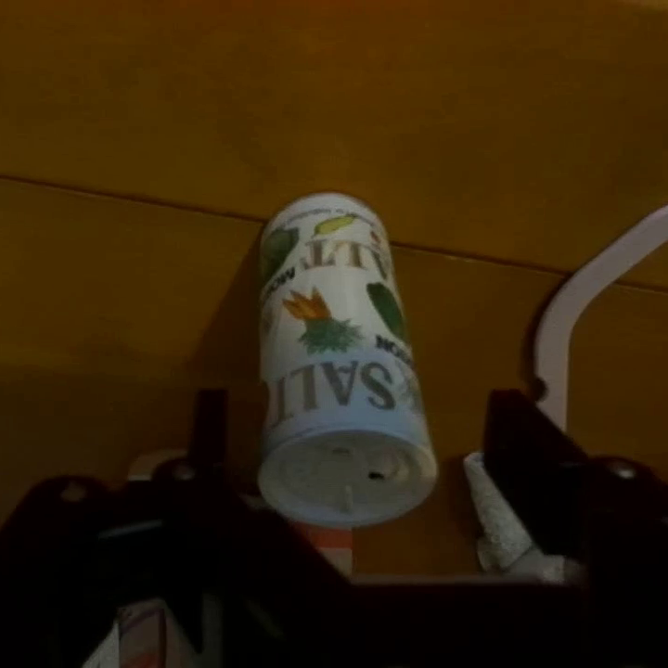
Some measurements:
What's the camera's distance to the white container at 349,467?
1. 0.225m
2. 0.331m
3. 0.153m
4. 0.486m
3. 0.153m
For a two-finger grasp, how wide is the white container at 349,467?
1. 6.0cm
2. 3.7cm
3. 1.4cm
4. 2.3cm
2. 3.7cm
